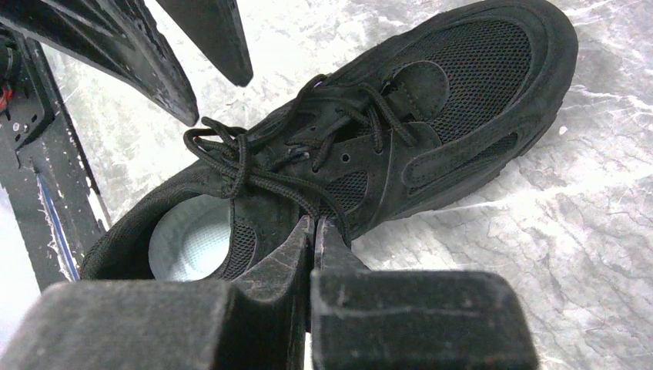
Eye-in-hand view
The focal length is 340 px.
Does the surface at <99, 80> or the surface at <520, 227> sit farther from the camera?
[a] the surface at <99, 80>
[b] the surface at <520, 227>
[a] the surface at <99, 80>
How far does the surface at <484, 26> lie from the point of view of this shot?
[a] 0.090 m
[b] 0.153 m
[b] 0.153 m
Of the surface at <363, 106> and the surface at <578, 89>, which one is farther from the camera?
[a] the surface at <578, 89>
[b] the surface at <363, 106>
[a] the surface at <578, 89>
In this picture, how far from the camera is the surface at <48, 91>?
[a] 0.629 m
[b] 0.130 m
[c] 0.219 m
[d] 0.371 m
[d] 0.371 m
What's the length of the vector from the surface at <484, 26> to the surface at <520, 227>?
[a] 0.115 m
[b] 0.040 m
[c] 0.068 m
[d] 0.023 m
[a] 0.115 m
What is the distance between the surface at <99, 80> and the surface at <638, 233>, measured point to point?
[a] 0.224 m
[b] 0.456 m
[b] 0.456 m
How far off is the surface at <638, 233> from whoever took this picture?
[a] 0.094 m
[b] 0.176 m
[b] 0.176 m
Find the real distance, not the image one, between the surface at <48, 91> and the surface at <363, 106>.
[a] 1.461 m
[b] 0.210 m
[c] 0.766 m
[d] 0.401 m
[d] 0.401 m
